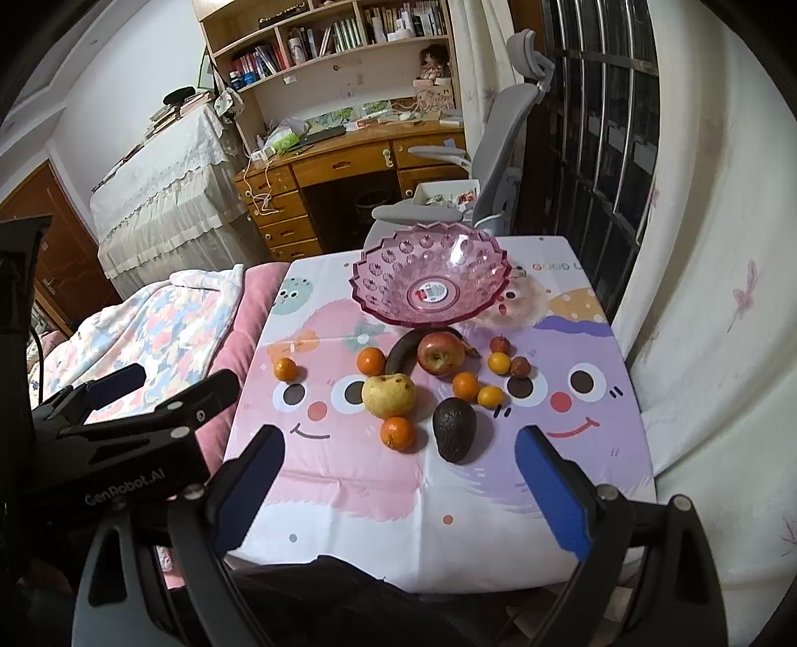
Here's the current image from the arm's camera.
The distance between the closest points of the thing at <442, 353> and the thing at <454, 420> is 5.0 cm.
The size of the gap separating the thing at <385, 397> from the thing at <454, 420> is 3.4 cm.
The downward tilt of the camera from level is 48 deg.
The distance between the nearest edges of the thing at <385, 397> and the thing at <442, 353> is 3.3 cm.
